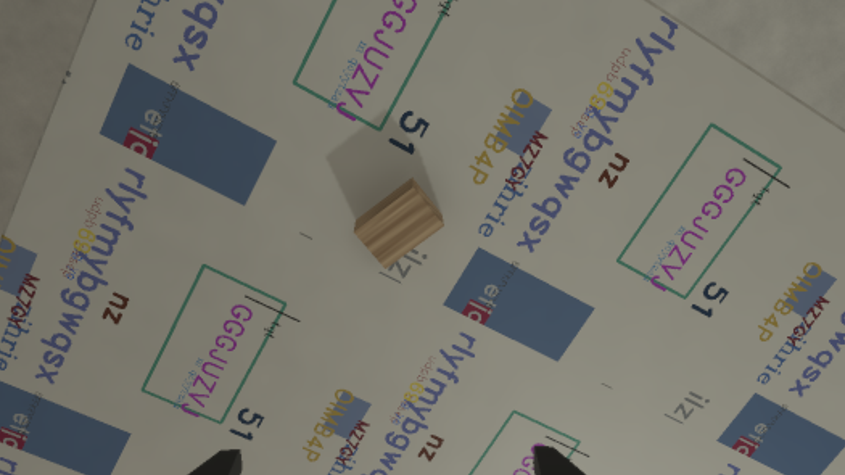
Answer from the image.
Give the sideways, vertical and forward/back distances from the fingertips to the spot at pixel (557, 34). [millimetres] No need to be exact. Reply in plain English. It needs 76 mm to the right, 63 mm up and 257 mm forward.
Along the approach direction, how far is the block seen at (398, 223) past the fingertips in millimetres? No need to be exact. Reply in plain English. That'd be 228 mm.
